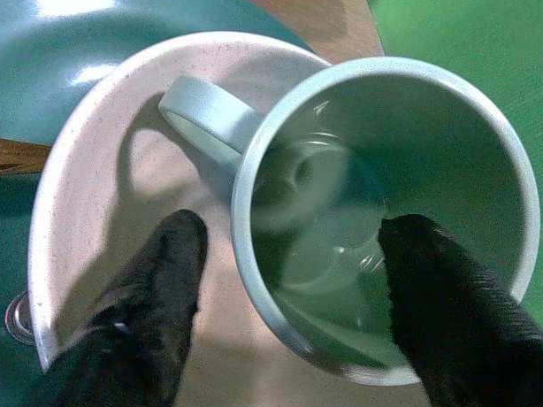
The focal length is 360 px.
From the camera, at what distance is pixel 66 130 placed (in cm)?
8.1

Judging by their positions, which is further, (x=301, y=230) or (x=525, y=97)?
(x=525, y=97)

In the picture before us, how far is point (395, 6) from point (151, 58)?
0.26 meters

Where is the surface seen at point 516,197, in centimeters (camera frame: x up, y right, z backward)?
(0.1, 6.3, -9.2)

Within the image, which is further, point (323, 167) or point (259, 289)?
point (323, 167)

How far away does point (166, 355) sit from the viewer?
67 millimetres

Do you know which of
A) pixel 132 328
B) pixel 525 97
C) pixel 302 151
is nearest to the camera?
pixel 132 328

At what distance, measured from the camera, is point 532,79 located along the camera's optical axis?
20.0cm

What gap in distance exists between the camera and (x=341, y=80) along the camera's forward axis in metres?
0.08

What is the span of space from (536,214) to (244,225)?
0.246ft

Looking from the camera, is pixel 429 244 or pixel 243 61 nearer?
pixel 429 244

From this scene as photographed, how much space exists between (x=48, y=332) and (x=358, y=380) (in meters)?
0.07

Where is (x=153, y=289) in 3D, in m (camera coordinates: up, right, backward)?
(-0.017, -0.023, -0.069)

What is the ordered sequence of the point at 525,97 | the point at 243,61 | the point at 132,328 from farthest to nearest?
the point at 525,97 > the point at 243,61 > the point at 132,328

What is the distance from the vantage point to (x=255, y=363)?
13.7 centimetres

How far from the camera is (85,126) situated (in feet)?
0.27

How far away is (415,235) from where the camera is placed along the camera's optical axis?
8.8cm

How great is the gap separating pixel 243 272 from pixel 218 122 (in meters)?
0.04

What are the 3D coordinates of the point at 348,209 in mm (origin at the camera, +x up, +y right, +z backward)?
(-2, 31, -142)

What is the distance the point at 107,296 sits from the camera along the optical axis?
0.221 feet

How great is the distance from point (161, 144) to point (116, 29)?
0.05 m

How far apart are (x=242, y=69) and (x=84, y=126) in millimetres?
51

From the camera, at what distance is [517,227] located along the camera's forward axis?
3.63 inches
